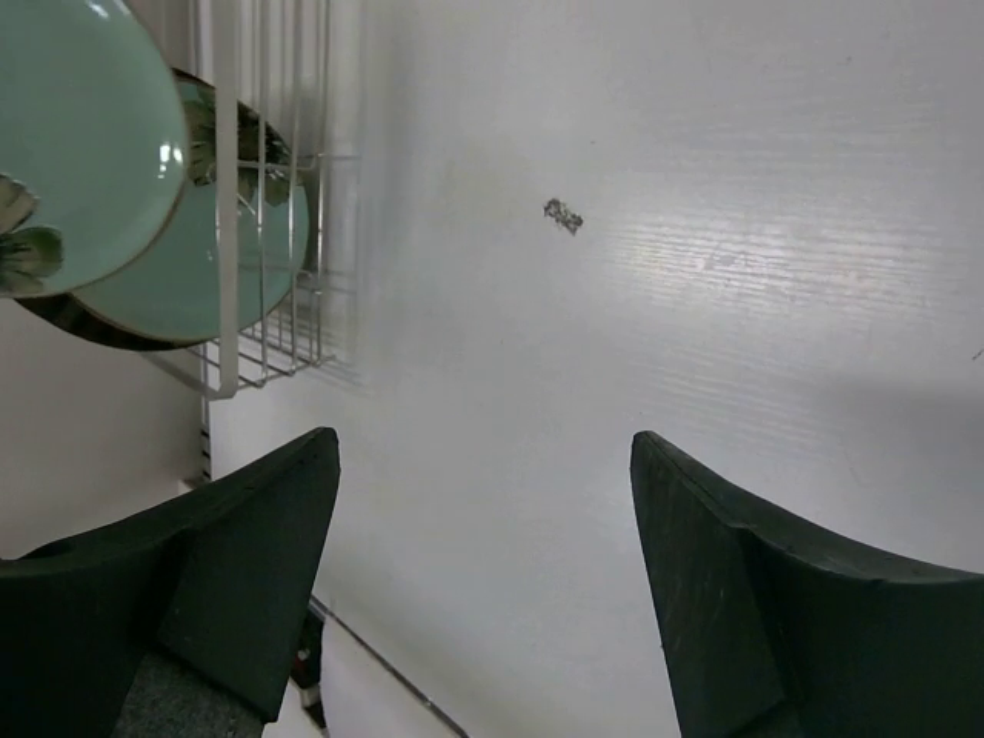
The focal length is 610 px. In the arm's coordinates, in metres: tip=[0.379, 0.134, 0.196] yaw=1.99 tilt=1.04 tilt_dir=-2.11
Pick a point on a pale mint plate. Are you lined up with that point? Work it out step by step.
Pale mint plate: at (94, 131)
Where the gripper would land if lowered vertically: (765, 384)
Error right in the image ≈ -0.305 m
Error up in the image ≈ 0.135 m
Image right, in the arm's axes = (cos(yaw), sin(yaw)) = (cos(1.99), sin(1.99)) = (-0.407, 0.913)
Image up, in the arm's axes = (-sin(yaw), cos(yaw)) = (-0.913, -0.407)
Move = error right · image right + error up · image up = -0.305 · (-0.407, 0.913) + 0.135 · (-0.913, -0.407) = (0.001, -0.333) m
Target = tip + move = (0.379, 0.134) + (0.001, -0.333) = (0.380, -0.199) m
Distance to move = √(0.001² + (-0.333)²) = 0.333 m
Lined up (within 0.02 m)? 0.333 ≥ 0.02, so no
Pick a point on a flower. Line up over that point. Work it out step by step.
Flower: at (28, 249)
Where the gripper would land if lowered vertically: (765, 384)
Error right in the image ≈ -0.328 m
Error up in the image ≈ 0.067 m
Image right, in the arm's axes = (cos(yaw), sin(yaw)) = (cos(1.99), sin(1.99)) = (-0.407, 0.913)
Image up, in the arm's axes = (-sin(yaw), cos(yaw)) = (-0.913, -0.407)
Move = error right · image right + error up · image up = -0.328 · (-0.407, 0.913) + 0.067 · (-0.913, -0.407) = (0.072, -0.327) m
Target = tip + move = (0.379, 0.134) + (0.072, -0.327) = (0.451, -0.193) m
Distance to move = √(0.072² + (-0.327)²) = 0.335 m
Lined up before moving (within 0.02 m)? 0.335 ≥ 0.02, so no
